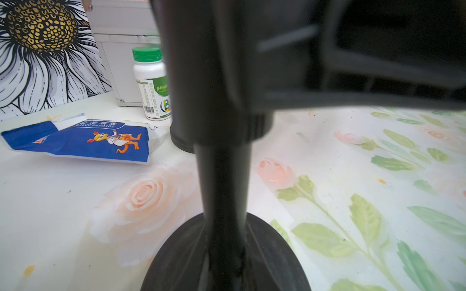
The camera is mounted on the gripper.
The gap from the gripper tips to the blue bandage packet at (83,141) is around 0.203m.
Lining up the fingers on the green cap at (147,54) means moving them 0.123m left and 0.085m up.
The scene depth at the green cap at (147,54) is 0.250m.
